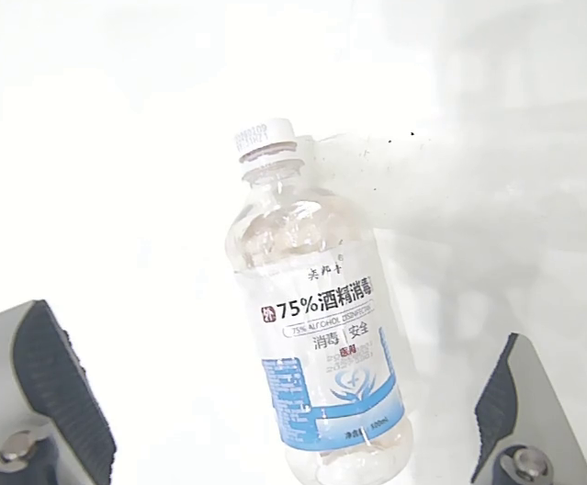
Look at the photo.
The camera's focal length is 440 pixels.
is the camera less than 14 centimeters away from point [218, 358]
[A] Yes [B] No
Answer:
[B] No
Estimate depth: point [552, 40].
[A] 35.9 centimeters [B] 22.5 centimeters
Answer:
[B] 22.5 centimeters
Compute the depth of point [455, 166] in camera coordinates.
[A] 23.6 centimeters [B] 44.9 centimeters
Answer:
[A] 23.6 centimeters
please estimate depth for point [40, 146]
[A] 17.0 centimeters [B] 28.0 centimeters
Answer:
[B] 28.0 centimeters
Would you say point [25, 103] lies more than 10 centimeters from where the camera is?
[A] Yes [B] No
Answer:
[A] Yes
